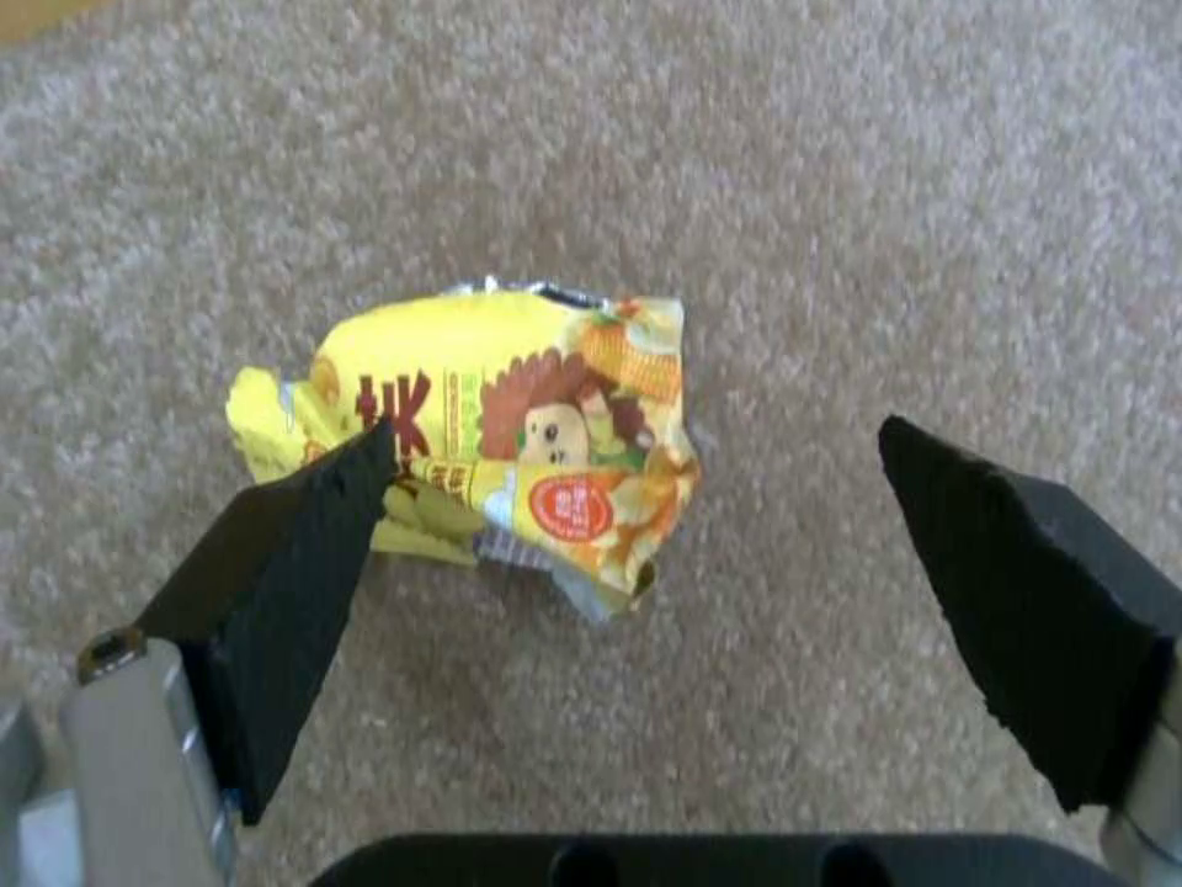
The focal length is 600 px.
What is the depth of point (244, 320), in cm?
16.3
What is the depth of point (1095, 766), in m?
0.076
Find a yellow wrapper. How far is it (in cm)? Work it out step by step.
Location: (531, 398)
Edge pixels: (314, 358), (697, 479)
Size in the image = √((697 - 314)² + (479 - 358)²) = 402 px
Actual size ≈ 8.4 cm
Depth = focal length × actual size / size in the image = 600 × 8.4 / 402 = 12.5 cm
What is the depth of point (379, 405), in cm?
12.8
